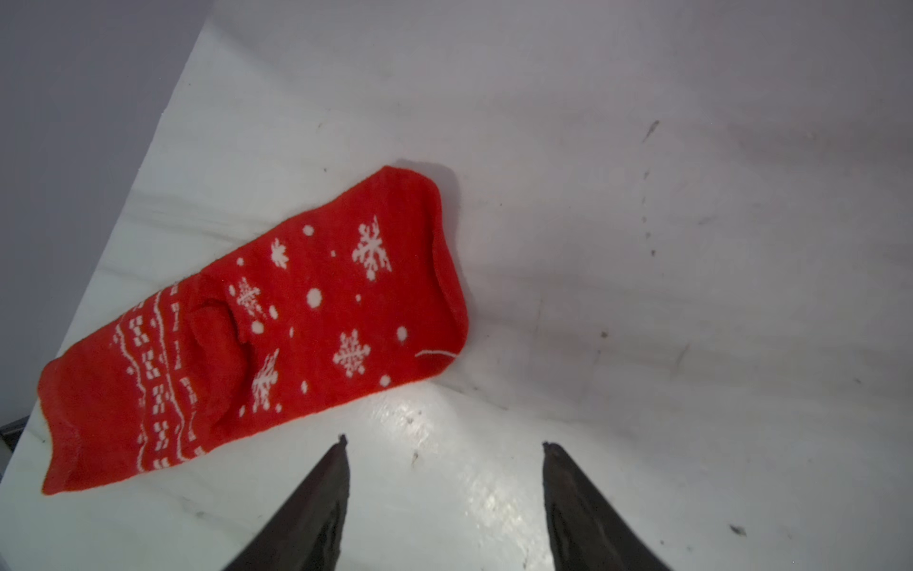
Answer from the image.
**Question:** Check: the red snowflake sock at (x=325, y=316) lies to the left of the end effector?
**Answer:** yes

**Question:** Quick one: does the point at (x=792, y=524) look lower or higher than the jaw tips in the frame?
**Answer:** lower

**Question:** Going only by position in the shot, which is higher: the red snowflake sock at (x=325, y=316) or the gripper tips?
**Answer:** the red snowflake sock at (x=325, y=316)

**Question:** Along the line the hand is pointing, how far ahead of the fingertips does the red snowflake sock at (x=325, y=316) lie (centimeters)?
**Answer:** ~4.7 cm

